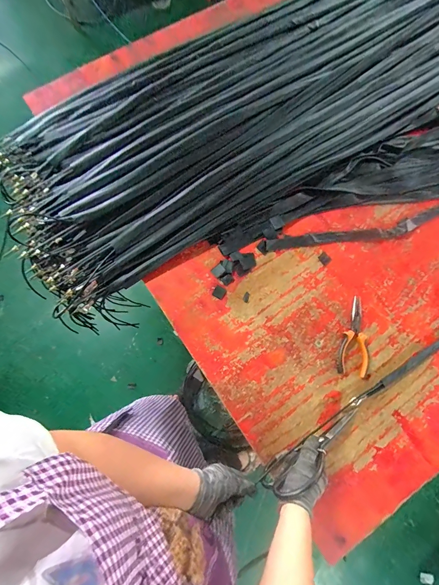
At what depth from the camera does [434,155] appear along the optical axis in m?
0.733

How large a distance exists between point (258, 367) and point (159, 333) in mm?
852

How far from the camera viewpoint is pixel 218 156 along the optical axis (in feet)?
2.210

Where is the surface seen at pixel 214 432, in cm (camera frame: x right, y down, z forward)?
(-2.2, 59.1, 125.5)

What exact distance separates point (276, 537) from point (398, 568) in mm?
1252

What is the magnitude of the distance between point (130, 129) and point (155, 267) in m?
0.350

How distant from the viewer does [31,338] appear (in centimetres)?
140.1

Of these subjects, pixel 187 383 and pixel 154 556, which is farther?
pixel 187 383

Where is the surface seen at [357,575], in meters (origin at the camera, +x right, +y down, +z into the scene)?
(0.543, 1.111, 1.164)

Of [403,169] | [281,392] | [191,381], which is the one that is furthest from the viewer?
[191,381]

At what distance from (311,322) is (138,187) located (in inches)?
18.44

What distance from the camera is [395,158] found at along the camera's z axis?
72.6 centimetres

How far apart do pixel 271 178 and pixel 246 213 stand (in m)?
0.102

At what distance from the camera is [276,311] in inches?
24.90

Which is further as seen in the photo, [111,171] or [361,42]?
[361,42]

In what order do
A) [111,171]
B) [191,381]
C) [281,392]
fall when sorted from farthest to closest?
[191,381] → [111,171] → [281,392]

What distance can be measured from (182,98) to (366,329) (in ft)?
2.316

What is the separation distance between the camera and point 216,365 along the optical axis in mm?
603

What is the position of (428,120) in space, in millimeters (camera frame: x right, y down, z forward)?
(539, -444, 767)

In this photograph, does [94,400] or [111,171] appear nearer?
[111,171]

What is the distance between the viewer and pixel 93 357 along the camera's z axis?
4.554ft

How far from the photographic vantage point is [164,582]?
0.933 feet

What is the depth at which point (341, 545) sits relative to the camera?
1.755 feet
